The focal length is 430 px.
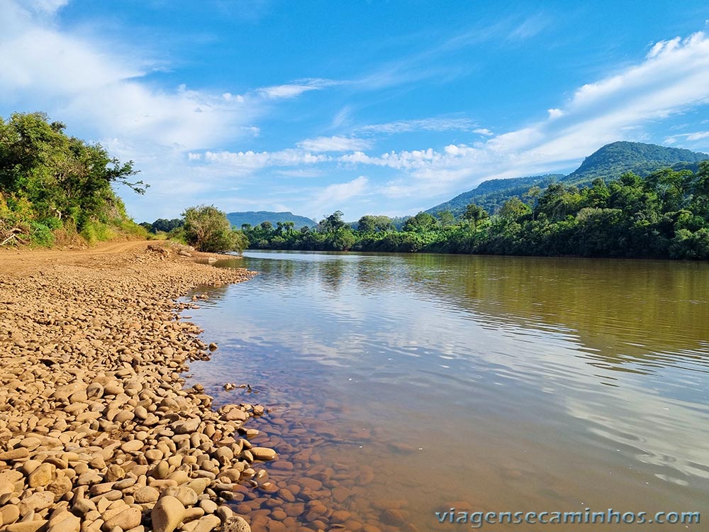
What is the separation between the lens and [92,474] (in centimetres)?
450

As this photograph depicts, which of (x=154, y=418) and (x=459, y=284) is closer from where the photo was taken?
(x=154, y=418)

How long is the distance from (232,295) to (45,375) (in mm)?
15877

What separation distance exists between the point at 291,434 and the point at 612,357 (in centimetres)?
853

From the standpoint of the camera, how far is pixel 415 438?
20.8ft

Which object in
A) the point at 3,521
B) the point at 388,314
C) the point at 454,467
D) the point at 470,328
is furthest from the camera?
the point at 388,314

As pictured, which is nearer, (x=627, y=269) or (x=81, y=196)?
(x=81, y=196)

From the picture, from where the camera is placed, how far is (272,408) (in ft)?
24.3

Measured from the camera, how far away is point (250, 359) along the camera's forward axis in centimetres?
1054

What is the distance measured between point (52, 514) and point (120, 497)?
0.55 metres

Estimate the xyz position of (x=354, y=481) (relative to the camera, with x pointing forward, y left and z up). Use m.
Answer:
(5.18, 0.00, -2.59)

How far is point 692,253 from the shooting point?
59250mm

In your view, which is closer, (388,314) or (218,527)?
(218,527)

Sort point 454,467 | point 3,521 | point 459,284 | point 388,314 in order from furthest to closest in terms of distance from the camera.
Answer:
point 459,284 → point 388,314 → point 454,467 → point 3,521

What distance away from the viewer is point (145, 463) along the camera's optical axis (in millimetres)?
5027

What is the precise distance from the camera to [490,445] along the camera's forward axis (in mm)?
6082

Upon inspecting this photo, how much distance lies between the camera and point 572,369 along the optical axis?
9.67 m

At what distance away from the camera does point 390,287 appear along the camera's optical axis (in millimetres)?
26953

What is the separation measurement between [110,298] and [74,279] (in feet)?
11.1

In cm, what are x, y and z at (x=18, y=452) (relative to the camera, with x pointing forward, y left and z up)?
(466, 362, -201)

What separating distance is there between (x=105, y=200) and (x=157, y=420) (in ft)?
128

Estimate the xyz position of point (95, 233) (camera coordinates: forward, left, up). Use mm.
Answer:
(38406, 23025, 2866)

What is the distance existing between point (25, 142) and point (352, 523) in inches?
1441
